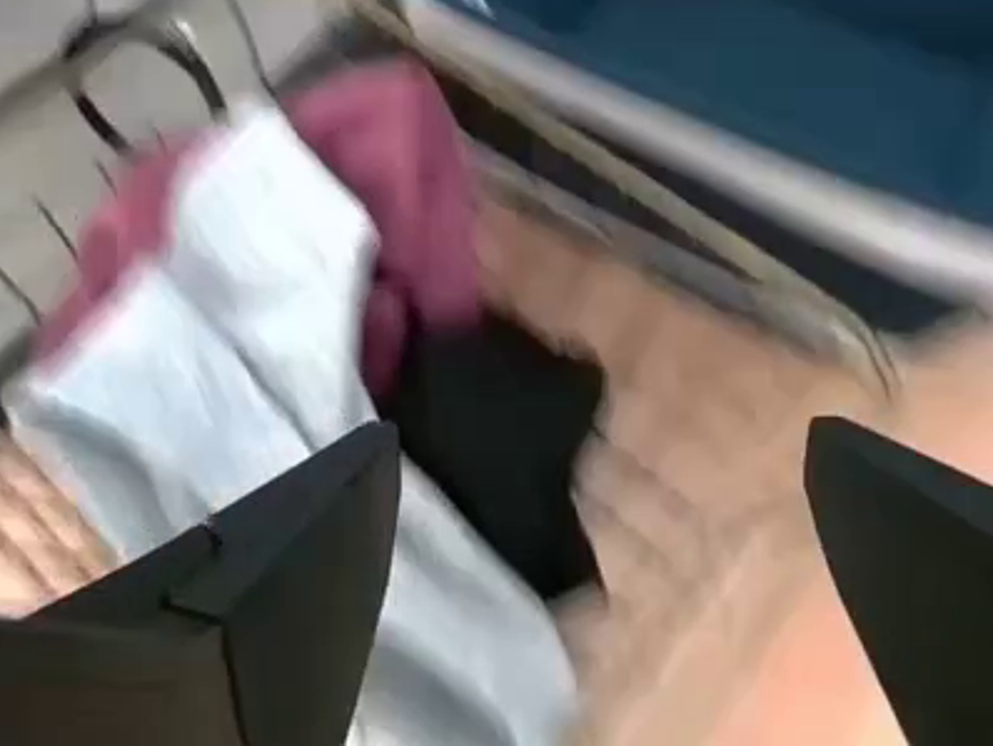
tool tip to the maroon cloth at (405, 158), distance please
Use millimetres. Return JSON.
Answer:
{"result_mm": 192}
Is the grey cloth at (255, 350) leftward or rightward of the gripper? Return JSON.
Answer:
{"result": "left"}
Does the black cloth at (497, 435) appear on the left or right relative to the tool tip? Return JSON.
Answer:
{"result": "left"}
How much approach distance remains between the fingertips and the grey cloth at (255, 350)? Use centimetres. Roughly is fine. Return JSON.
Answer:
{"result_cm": 14}
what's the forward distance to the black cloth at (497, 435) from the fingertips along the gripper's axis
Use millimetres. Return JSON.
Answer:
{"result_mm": 124}
